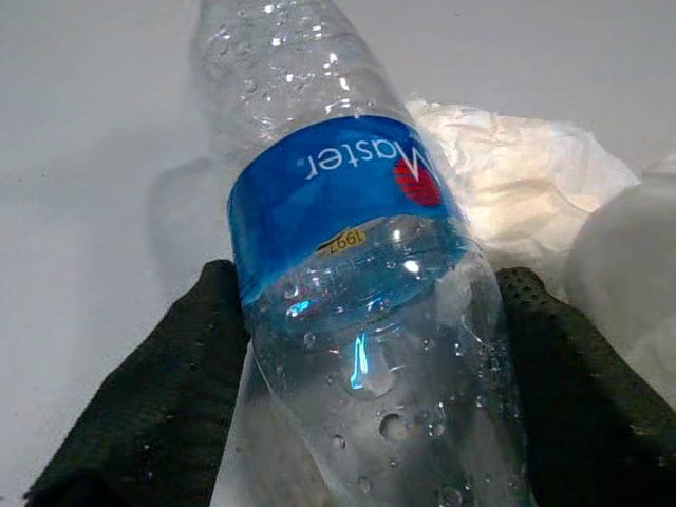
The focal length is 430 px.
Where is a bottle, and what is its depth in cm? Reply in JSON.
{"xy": [370, 293], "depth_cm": 7.7}
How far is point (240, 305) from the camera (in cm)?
8.5
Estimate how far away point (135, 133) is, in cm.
15.7
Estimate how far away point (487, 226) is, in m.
0.104
